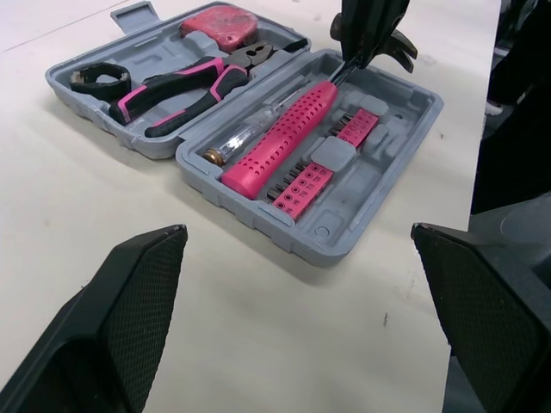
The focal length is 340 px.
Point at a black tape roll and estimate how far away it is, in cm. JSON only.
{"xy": [94, 79], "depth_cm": 25.5}
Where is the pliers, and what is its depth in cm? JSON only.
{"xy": [186, 81], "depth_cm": 25.8}
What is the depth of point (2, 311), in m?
0.151
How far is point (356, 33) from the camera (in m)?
0.228
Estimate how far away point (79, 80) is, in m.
0.244
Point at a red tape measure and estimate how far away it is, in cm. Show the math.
Position in the image: (219, 21)
Edges: (193, 16), (254, 37)
Apparent span = √((254 - 193)² + (37 - 16)²) = 65 px
Physical span ≈ 6.2 cm
Distance = focal length × physical span / apparent span = 340 × 6.2 / 65 = 32.4 cm
